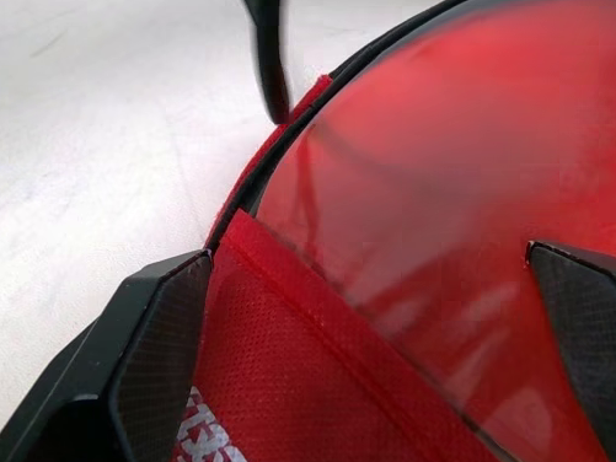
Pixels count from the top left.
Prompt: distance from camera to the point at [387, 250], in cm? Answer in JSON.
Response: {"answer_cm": 10.7}

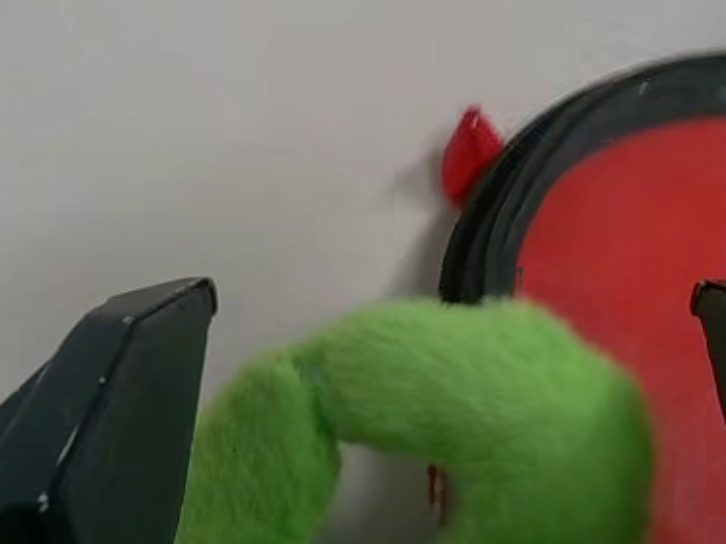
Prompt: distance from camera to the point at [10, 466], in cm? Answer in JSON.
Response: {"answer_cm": 6.2}

